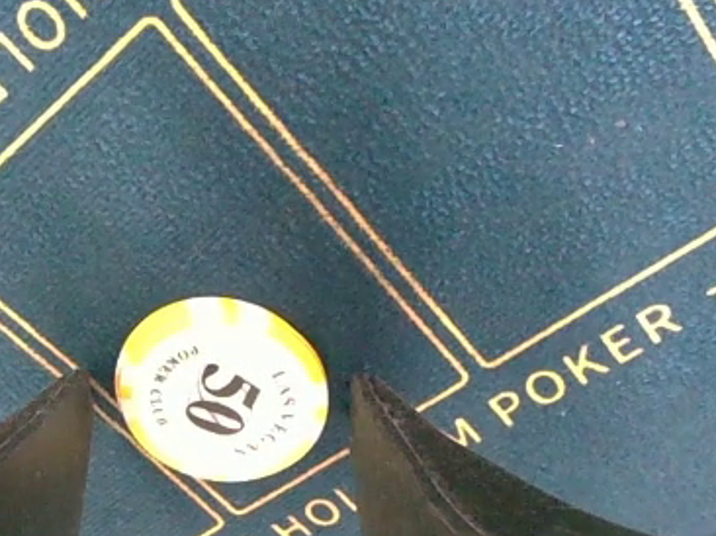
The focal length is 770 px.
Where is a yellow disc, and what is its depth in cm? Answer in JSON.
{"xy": [223, 394], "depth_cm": 14.6}
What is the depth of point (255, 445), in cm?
15.1
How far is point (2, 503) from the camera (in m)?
0.094
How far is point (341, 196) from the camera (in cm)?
13.2
